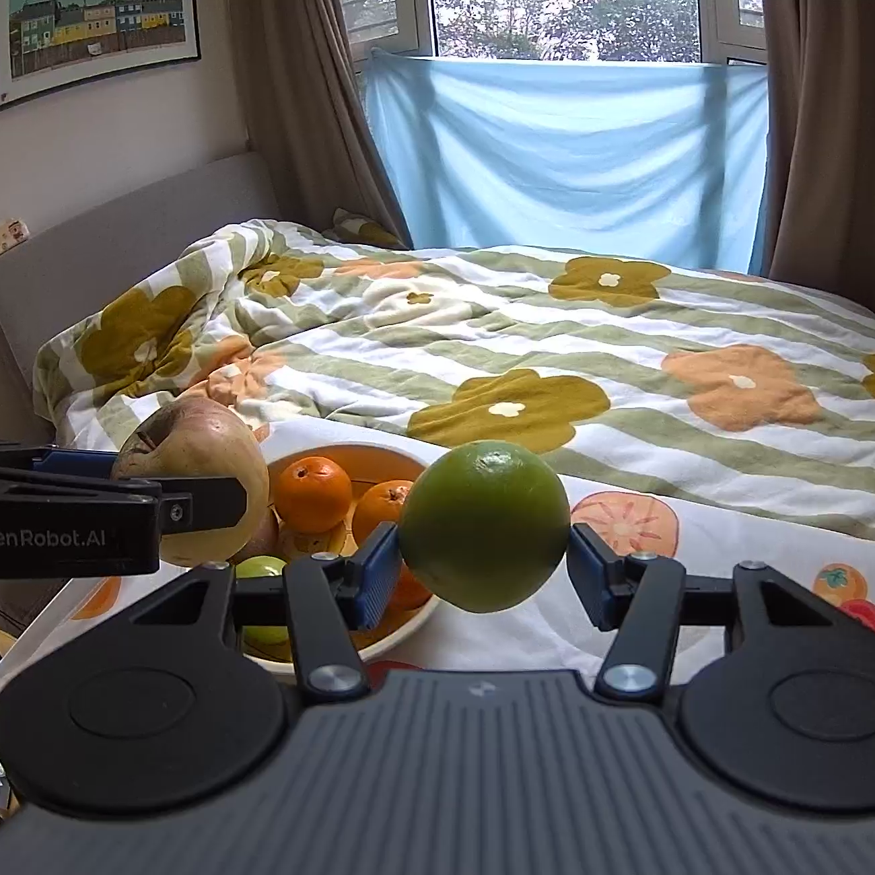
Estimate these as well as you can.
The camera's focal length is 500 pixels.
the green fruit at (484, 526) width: 5 centimetres.
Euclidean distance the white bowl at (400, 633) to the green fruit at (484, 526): 16 centimetres.
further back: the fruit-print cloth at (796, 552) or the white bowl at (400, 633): The fruit-print cloth.
